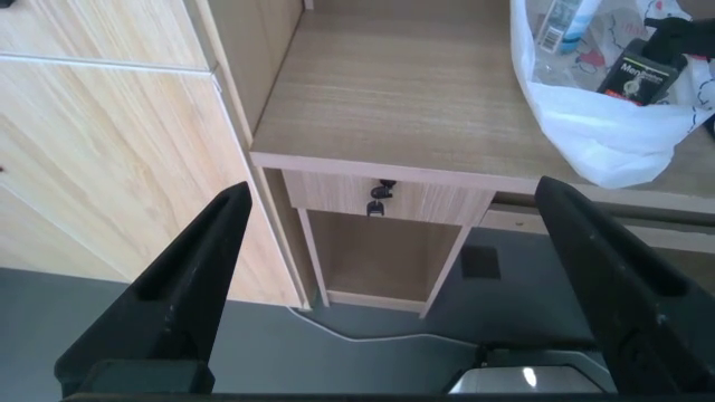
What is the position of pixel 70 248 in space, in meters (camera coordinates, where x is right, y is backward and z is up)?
(-0.657, -0.842, -0.088)

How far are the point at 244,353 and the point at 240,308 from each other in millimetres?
126

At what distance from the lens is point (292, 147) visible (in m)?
0.451

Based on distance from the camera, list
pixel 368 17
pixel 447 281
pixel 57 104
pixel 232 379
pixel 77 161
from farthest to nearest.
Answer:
pixel 447 281, pixel 232 379, pixel 368 17, pixel 77 161, pixel 57 104

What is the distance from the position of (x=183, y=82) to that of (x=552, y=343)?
1.078m

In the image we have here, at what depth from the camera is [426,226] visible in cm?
106.5

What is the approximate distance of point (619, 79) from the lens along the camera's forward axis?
431mm

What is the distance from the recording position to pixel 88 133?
0.465 meters

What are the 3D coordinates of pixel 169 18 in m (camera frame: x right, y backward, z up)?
(-0.163, -0.316, 0.166)

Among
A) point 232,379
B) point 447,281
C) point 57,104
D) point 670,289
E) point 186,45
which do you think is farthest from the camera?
point 447,281

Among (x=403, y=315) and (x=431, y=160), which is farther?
(x=403, y=315)

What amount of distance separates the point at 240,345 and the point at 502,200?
81.5 centimetres

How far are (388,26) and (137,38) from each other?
38.8cm

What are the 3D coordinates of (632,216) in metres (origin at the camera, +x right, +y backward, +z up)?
(0.390, -0.520, -0.008)

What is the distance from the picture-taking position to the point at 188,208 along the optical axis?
0.595 metres

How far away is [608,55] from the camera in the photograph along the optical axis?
547 millimetres

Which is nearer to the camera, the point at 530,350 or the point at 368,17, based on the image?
the point at 368,17

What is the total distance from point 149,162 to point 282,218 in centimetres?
21.6

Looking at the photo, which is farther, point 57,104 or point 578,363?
point 578,363

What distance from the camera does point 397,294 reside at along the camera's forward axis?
0.955 metres

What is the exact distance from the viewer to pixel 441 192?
1.626 feet

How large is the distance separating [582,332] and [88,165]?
1211mm

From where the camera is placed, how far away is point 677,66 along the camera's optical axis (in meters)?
0.394
